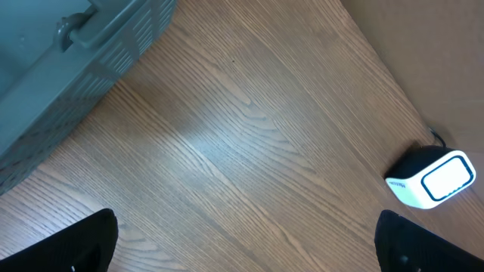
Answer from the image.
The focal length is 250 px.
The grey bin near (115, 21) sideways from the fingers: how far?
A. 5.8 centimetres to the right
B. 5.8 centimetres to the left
B
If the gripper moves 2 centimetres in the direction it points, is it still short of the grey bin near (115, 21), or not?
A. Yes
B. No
A
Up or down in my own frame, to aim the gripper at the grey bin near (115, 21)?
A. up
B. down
A
